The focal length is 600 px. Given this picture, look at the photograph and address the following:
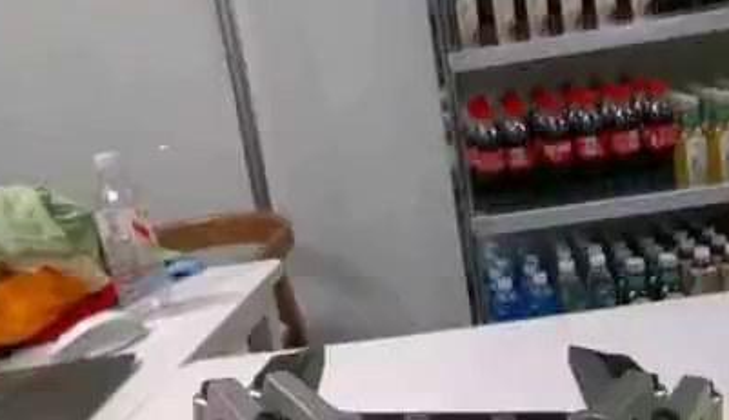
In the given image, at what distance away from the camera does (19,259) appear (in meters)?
0.828

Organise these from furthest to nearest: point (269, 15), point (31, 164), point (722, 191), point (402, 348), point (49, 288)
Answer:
point (31, 164), point (269, 15), point (722, 191), point (49, 288), point (402, 348)

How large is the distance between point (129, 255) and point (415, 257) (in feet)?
3.953

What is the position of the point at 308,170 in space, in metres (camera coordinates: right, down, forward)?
(-0.175, -0.127, 1.931)

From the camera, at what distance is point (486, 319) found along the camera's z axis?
1371 millimetres

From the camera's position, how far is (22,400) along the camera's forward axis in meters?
0.614

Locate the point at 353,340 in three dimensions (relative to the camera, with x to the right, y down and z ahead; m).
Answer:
(-0.033, 0.439, 2.023)

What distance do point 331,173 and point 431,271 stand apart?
44.7 cm

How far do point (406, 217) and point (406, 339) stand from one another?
1.305 metres

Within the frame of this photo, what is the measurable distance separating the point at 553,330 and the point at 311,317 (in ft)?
5.051

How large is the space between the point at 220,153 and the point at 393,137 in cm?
56.2

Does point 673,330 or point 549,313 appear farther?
point 549,313

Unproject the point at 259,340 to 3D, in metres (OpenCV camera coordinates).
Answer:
(-0.173, 0.218, 1.016)

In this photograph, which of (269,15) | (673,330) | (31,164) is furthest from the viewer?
(31,164)

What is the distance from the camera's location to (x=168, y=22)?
75.35 inches

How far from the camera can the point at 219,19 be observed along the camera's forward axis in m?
1.871

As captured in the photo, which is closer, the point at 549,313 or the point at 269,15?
the point at 549,313

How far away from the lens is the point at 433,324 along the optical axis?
1964 millimetres

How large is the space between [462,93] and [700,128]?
59.5cm

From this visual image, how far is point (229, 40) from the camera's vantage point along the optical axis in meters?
1.875

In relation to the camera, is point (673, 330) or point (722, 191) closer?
point (673, 330)

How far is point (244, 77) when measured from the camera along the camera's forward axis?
1.899 m

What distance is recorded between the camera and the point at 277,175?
1953 millimetres
